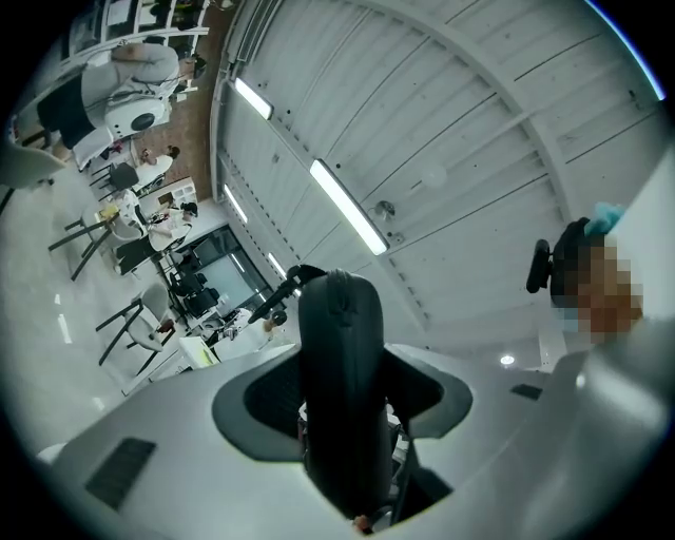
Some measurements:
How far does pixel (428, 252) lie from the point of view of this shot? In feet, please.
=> 5.4
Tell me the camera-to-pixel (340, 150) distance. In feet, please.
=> 5.2
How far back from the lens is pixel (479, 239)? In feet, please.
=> 4.1
